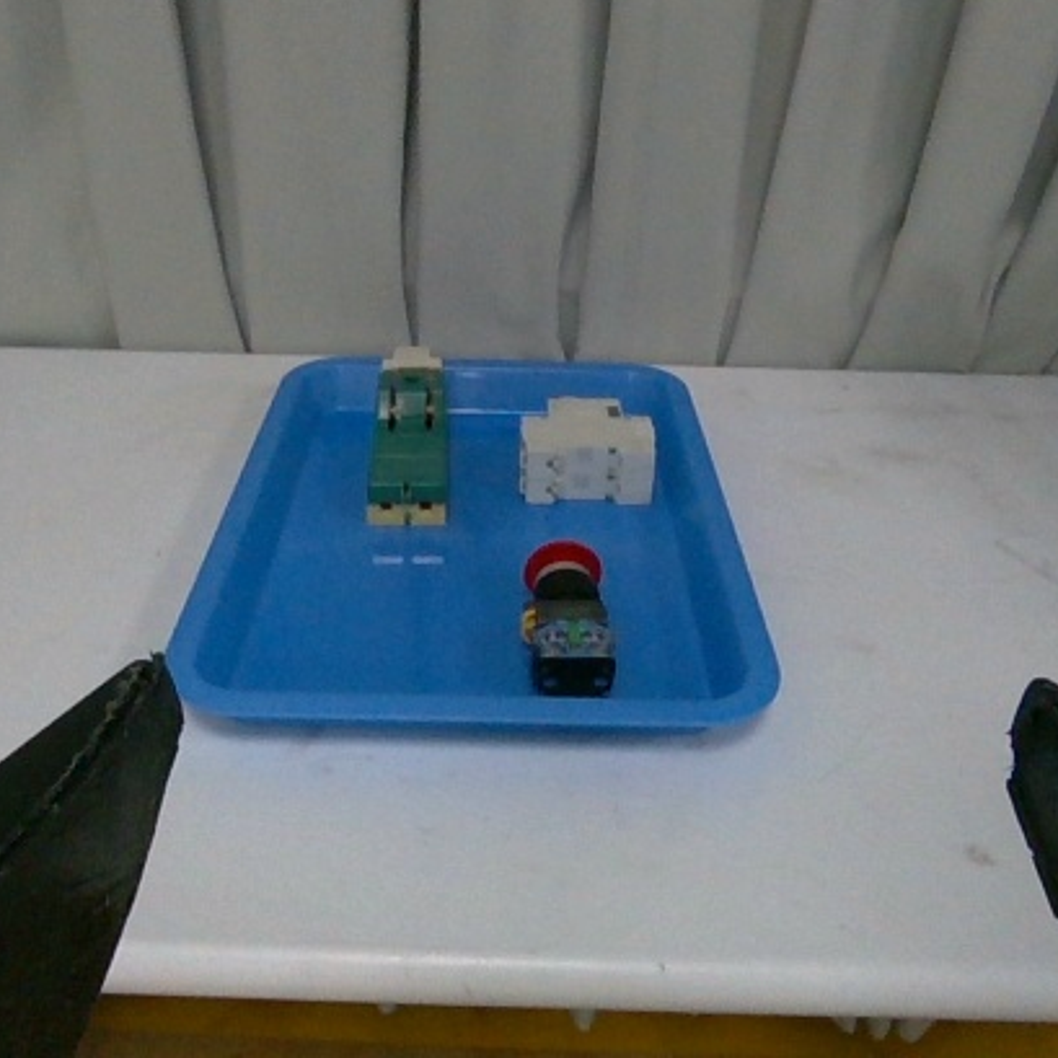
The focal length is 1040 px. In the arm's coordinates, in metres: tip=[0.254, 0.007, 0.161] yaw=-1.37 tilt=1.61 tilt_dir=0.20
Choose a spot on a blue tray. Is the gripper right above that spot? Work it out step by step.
Blue tray: at (322, 616)
Where the gripper would land: below the picture
Gap right in the picture ≈ -0.083 m
Gap up in the picture ≈ 0.338 m
Picture right, in the arm's axes = (cos(yaw), sin(yaw)) = (cos(-1.37), sin(-1.37)) = (0.199, -0.980)
Picture up, in the arm's axes = (-sin(yaw), cos(yaw)) = (0.980, 0.199)
Move = gap right × picture right + gap up × picture up = -0.083 × (0.199, -0.980) + 0.338 × (0.980, 0.199) = (0.315, 0.149) m
New position = tip + move = (0.254, 0.007) + (0.315, 0.149) = (0.569, 0.156) m
Length of the move = √(0.315² + 0.149²) = 0.348 m
Lined up (within 0.02 m)? 0.348 ≥ 0.02, so no
